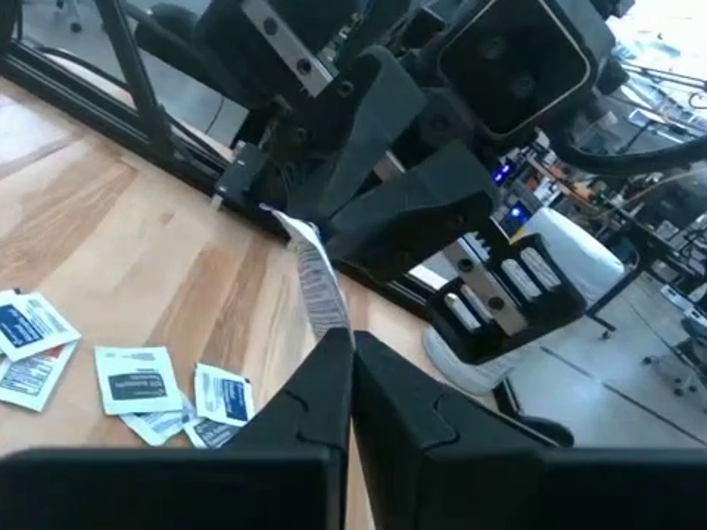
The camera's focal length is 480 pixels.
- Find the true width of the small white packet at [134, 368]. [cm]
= 5.1
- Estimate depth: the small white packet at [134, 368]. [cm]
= 33.6
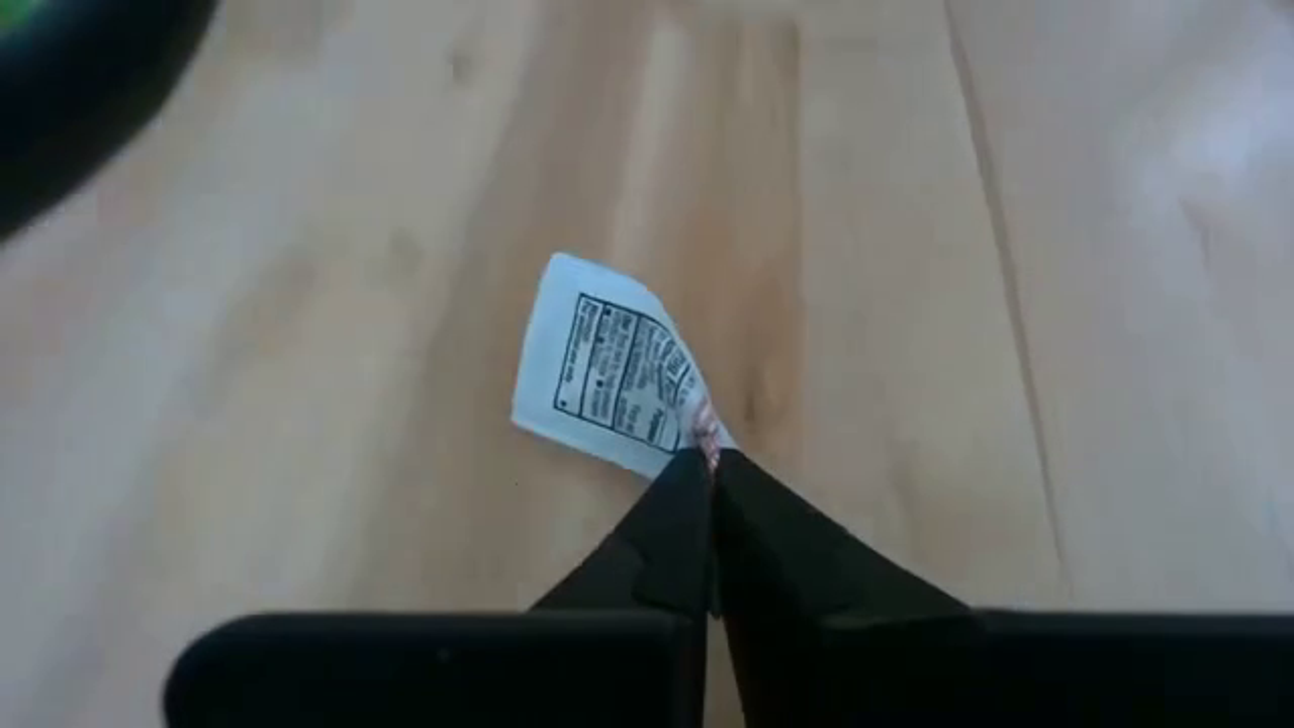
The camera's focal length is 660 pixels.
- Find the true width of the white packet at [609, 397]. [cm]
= 3.6
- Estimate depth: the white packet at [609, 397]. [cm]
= 12.1
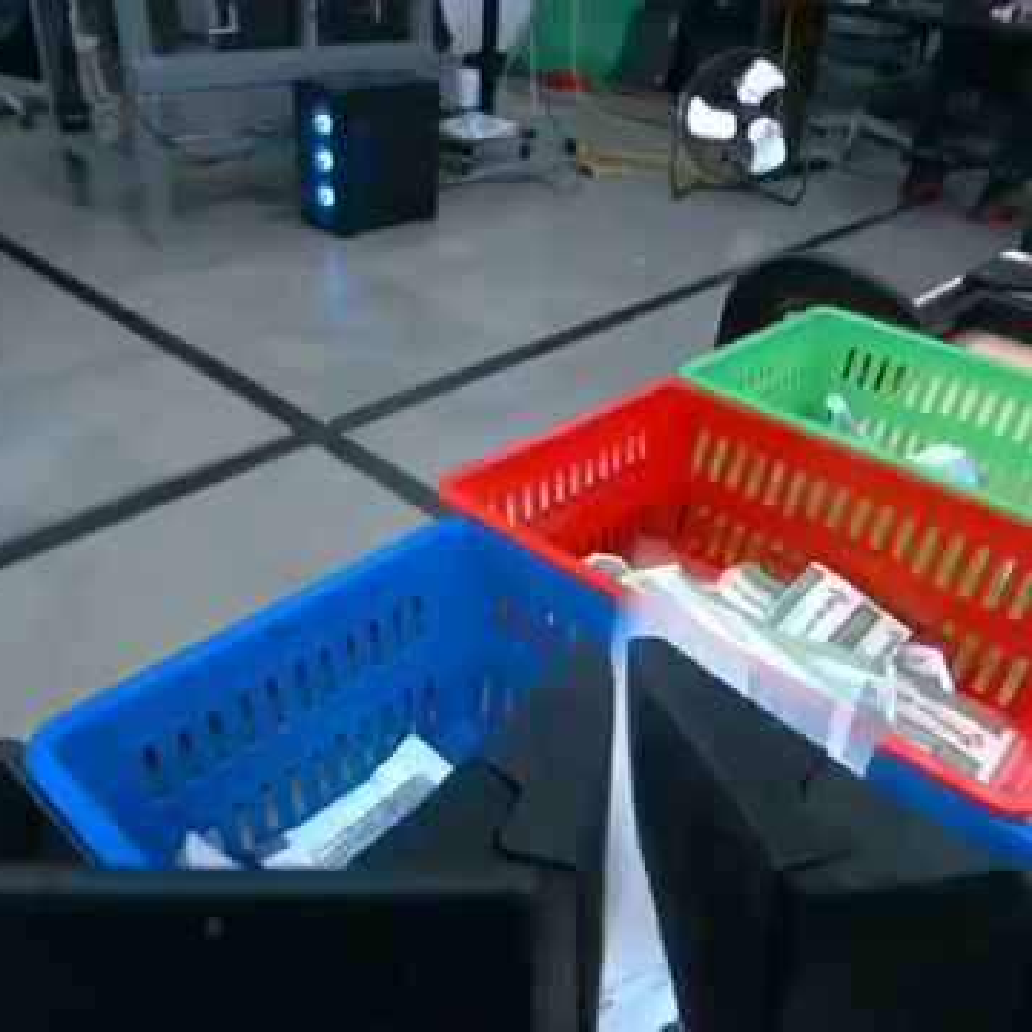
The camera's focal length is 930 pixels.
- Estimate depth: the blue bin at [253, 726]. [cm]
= 19.7
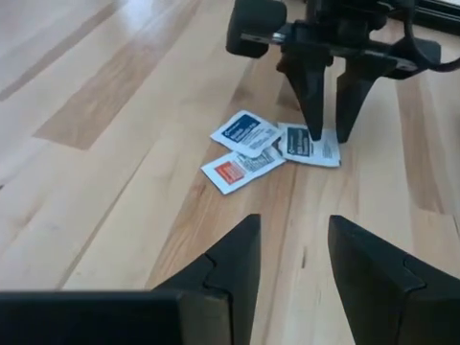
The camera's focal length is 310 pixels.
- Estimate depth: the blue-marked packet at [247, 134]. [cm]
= 28.0
